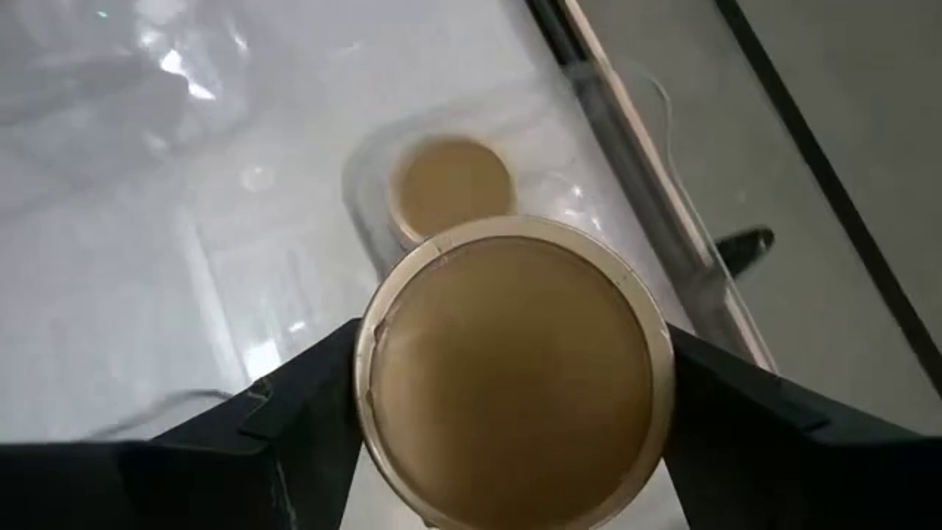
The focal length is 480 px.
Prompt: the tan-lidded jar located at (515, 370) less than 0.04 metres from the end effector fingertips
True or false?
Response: true

